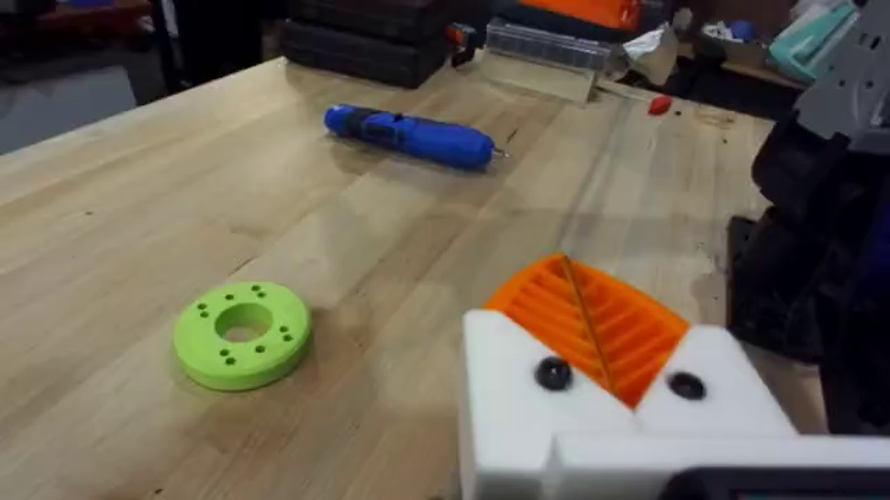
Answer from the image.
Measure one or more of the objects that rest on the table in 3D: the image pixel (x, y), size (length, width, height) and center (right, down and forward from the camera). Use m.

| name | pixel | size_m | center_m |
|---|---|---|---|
| green plastic ring | [216, 363] | [0.085, 0.081, 0.021] | [-0.138, 0.062, 0.348] |

